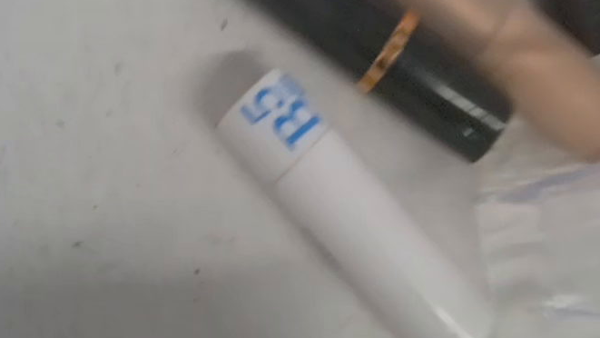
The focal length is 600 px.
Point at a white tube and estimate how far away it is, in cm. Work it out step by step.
Location: (341, 220)
Opposite edges: (323, 253), (389, 192)
Apparent span = √((389 − 323)² + (253 − 192)²) = 90 px
True span ≈ 1.9 cm
Depth = focal length × true span ÷ apparent span = 600 × 1.9 ÷ 90 = 12.7 cm
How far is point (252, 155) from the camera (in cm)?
13.0
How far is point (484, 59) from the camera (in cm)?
15.0
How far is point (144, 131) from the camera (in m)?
0.135
